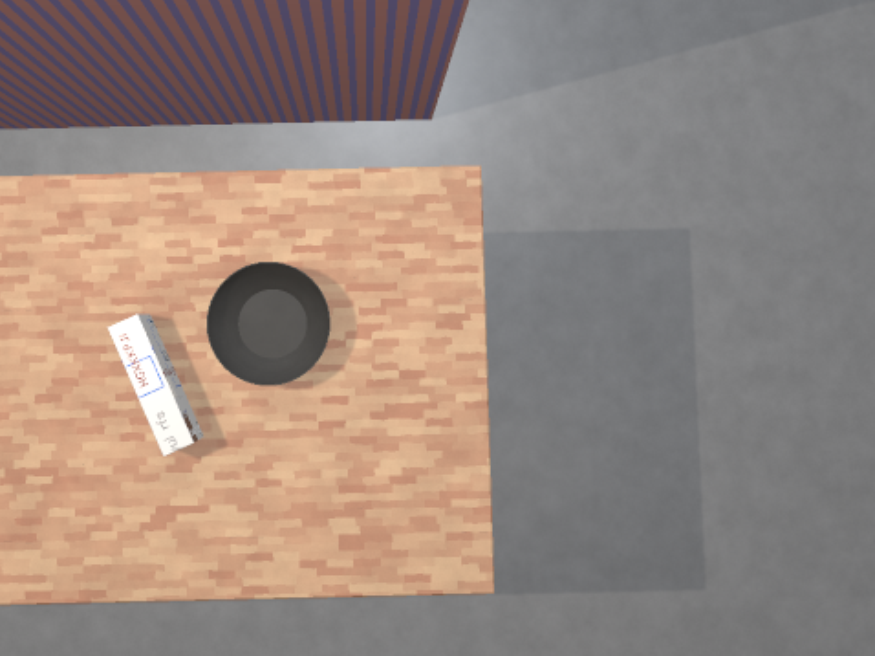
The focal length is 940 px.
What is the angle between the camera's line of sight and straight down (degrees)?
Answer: 4 deg
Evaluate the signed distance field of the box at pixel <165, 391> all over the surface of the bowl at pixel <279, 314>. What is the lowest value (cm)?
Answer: 5.9 cm
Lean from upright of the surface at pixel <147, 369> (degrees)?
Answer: 89 deg
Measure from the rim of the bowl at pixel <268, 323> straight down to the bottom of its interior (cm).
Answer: 4.8 cm
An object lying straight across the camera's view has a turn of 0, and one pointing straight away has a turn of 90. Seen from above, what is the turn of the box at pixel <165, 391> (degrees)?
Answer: 65 deg
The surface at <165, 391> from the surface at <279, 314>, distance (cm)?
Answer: 16.0 cm
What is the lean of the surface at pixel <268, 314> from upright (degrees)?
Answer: 90 deg
